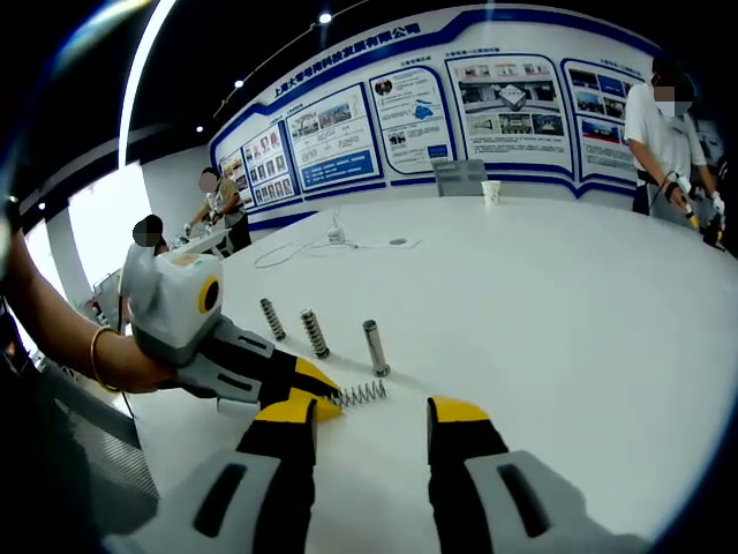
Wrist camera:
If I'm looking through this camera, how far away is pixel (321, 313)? 0.34 m.
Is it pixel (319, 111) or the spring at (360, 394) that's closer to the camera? The spring at (360, 394).
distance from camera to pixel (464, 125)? 1.62 m.
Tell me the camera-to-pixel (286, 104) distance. 2.29 m.
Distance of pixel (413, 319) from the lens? 0.28 m.
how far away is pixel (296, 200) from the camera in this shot 3.05 m.
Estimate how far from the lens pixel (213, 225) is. 2.14 m.
